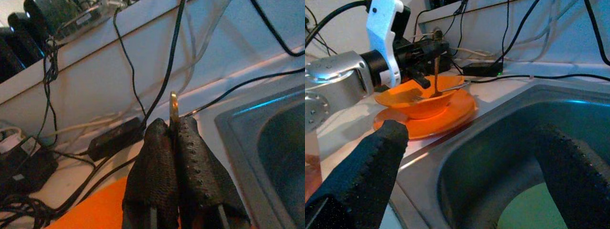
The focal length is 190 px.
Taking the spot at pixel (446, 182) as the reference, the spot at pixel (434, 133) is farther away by 4.7 centimetres.
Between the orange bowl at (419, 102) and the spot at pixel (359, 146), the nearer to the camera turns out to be the spot at pixel (359, 146).
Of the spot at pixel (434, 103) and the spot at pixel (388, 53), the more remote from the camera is the spot at pixel (434, 103).
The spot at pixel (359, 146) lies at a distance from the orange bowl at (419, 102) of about 28.2 centimetres.
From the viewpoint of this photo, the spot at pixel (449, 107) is 43.4 centimetres away.
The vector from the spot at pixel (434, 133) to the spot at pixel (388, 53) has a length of 15.0 centimetres.
